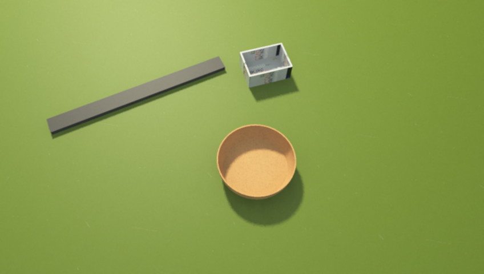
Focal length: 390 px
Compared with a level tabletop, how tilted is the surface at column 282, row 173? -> 0°
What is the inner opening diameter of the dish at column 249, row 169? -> 107 mm
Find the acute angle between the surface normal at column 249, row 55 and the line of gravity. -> 90°
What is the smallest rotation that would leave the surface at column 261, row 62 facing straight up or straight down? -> 2°
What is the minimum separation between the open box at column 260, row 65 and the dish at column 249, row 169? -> 86 mm
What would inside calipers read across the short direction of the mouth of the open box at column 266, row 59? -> 46 mm
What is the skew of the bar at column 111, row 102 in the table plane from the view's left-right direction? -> 26°
